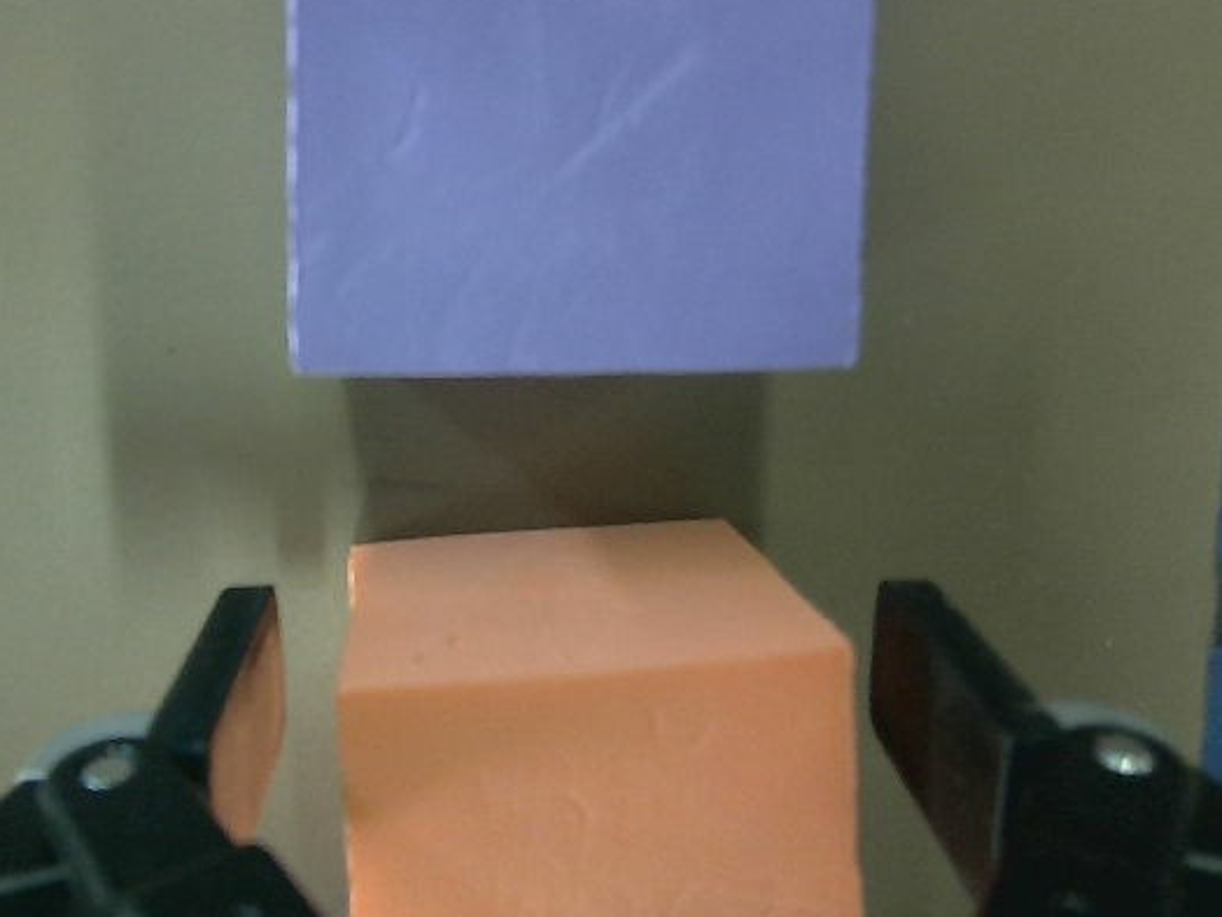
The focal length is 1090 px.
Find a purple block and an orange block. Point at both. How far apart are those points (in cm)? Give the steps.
Purple block: pixel (581, 19), depth: about 11.3 cm
Orange block: pixel (598, 719), depth: about 12.1 cm
Gap in the image plane: about 7.5 cm
Depth gap = 12.1 - 11.3 = 0.8 cm
Total distance = sqrt(gap in the image plane^2 + depth gap^2) = sqrt(7.5^2 + 0.8^2) = 7.5 cm
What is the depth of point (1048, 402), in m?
0.184
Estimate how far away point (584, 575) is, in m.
0.155
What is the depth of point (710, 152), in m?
0.115
